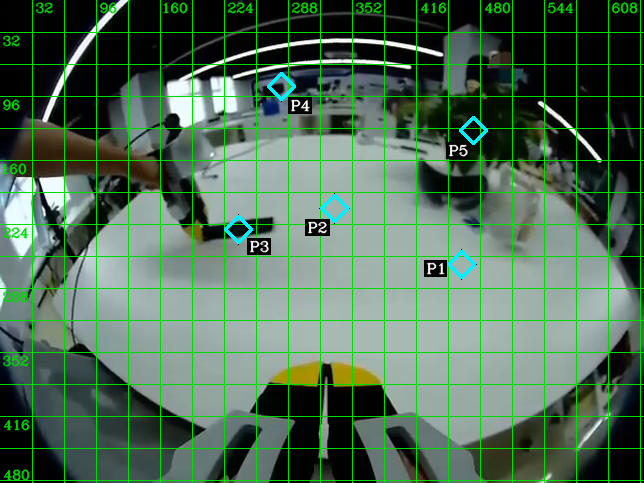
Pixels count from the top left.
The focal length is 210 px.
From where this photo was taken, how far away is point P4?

About 136.8 in from the camera.

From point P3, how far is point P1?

They're about 15.1 in apart.

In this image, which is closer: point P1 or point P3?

That would be point P1.

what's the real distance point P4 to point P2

Best guess: 193.4 in.

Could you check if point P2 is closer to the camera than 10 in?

Nope

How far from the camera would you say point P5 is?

It's about 12.2 in away.

